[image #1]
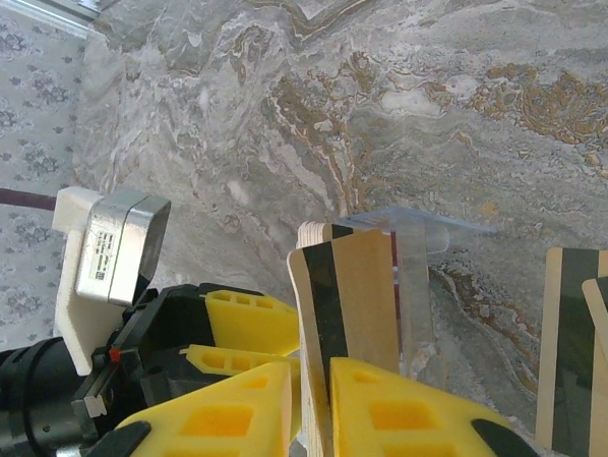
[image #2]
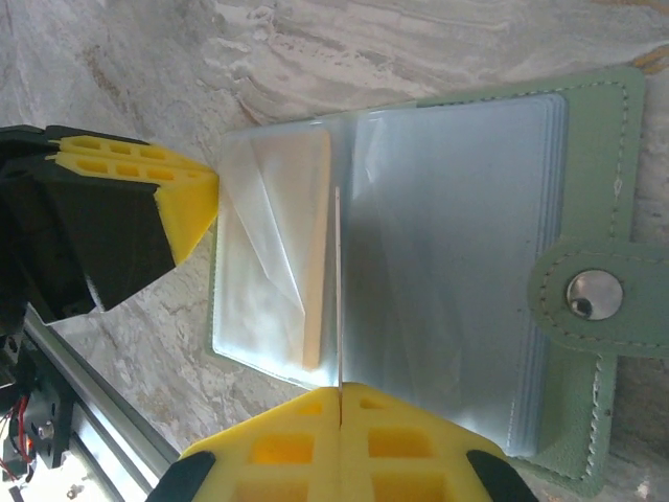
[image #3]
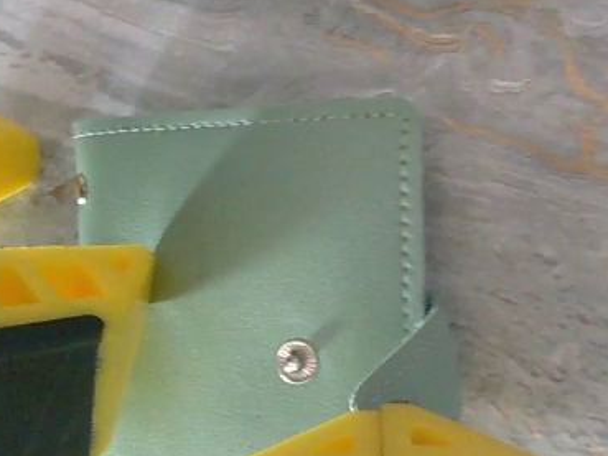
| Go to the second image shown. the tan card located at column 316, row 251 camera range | 148 mm |
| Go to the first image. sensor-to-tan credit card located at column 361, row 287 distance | 114 mm |
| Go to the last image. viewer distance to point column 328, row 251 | 129 mm |
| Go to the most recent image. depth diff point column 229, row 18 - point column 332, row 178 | 25 mm |
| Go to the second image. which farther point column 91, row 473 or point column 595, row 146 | point column 91, row 473 |
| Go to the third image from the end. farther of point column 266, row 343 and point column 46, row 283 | point column 46, row 283 |
